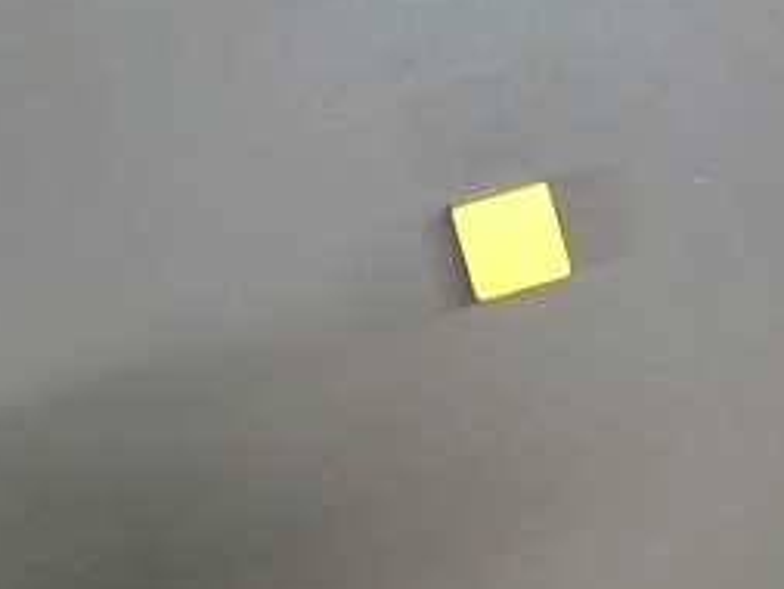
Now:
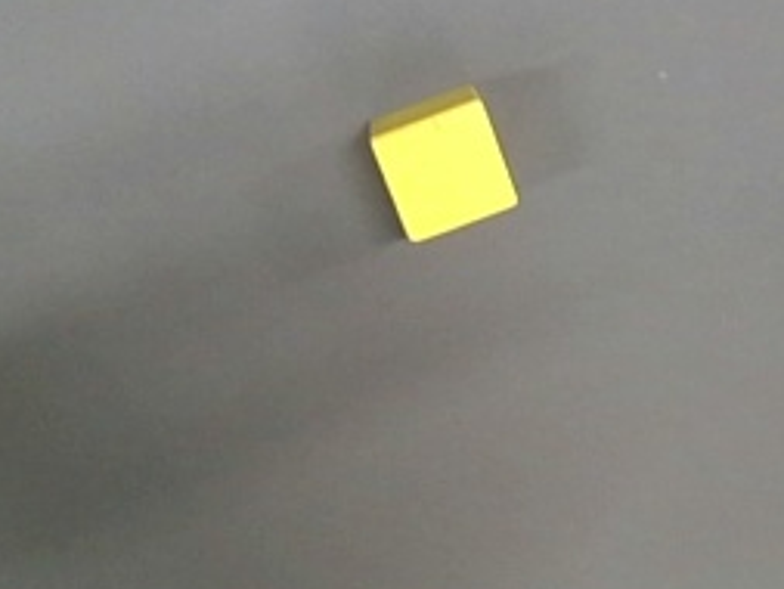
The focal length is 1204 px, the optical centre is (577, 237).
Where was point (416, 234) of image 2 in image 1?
[483, 294]
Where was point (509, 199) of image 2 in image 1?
[564, 270]
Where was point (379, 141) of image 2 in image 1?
[459, 211]
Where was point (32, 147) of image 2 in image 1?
[170, 202]
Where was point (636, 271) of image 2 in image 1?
[669, 348]
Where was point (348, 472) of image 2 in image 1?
[404, 512]
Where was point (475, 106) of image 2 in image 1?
[541, 188]
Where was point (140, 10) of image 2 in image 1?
[272, 96]
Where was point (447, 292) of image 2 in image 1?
[504, 355]
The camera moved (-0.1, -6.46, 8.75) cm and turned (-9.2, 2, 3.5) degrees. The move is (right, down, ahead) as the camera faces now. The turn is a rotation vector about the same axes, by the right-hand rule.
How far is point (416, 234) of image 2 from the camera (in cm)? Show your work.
Same point in image 1: (483, 294)
Lens distortion: small
With the camera's turn undone = (483, 294) rotated by (9.2, -2, -3.5) degrees = (438, 107)
Disparity in y = 107 − 234 = -127 px
Pixels from centre = 107 − 237 = -130 px
Depth = (focal length × move down − pixels from centre × move ahead) ÷ disparity = (1204 × (-6.46) − (-130) × 8.75) ÷ (-127) = (-7777.84 − (-1137.5)) ÷ (-127) = -6640.34 ÷ (-127) = 52.3 cm
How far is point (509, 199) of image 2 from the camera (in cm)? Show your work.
Same point in image 1: (564, 270)
Lens distortion: small
With the camera's turn undone = (564, 270) rotated by (9.2, -2, -3.5) degrees = (518, 78)
Disparity in y = 78 − 199 = -121 px
Pixels from centre = 78 − 237 = -159 px
Depth = (focal length × move down − pixels from centre × move ahead) ÷ disparity = (1204 × (-6.46) − (-159) × 8.75) ÷ (-121) = (-7777.84 − (-1391.25)) ÷ (-121) = -6386.59 ÷ (-121) = 52.8 cm
